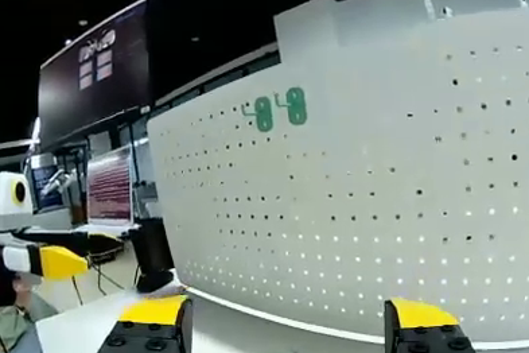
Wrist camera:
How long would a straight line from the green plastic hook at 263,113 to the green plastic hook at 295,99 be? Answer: 2.1 inches
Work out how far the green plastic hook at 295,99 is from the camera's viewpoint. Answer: 13.1 inches
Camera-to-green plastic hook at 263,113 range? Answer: 14.4 inches
